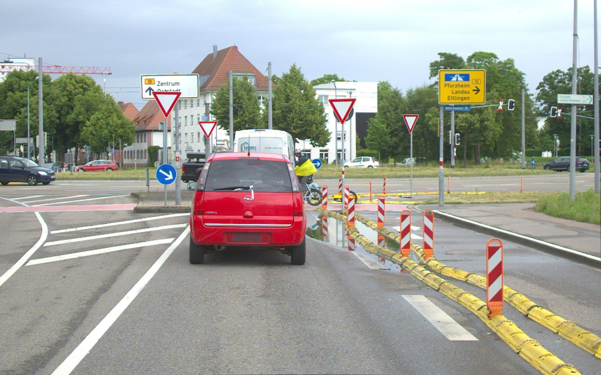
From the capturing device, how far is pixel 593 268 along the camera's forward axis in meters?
15.3

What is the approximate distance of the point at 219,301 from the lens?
11316 millimetres

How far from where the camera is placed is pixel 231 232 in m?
14.9

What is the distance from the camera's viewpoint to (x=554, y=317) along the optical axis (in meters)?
9.93

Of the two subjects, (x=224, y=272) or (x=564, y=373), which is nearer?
(x=564, y=373)

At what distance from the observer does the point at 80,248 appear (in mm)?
18049

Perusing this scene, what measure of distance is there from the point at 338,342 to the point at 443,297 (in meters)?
3.41

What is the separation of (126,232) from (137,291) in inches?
399

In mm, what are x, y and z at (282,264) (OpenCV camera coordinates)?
(-231, 1149, 15297)

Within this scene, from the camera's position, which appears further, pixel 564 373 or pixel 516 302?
pixel 516 302

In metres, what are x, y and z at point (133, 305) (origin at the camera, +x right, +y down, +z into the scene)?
(-1.67, 1.23, 10.88)

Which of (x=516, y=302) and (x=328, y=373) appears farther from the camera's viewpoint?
(x=516, y=302)

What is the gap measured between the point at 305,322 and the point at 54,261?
717 cm

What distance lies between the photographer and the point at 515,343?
877 centimetres

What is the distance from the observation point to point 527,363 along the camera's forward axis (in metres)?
7.97

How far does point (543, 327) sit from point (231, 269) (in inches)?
246

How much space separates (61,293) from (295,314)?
3.11 m

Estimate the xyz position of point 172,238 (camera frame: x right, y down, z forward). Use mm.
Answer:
(-2336, 1006, 19878)

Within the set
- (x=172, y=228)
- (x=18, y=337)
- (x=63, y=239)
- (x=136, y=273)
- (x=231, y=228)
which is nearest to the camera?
(x=18, y=337)

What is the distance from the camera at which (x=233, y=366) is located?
785 cm

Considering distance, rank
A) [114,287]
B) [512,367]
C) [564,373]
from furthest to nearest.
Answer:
[114,287] > [512,367] > [564,373]

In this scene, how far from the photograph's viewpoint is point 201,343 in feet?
28.3

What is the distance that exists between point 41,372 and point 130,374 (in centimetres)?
63
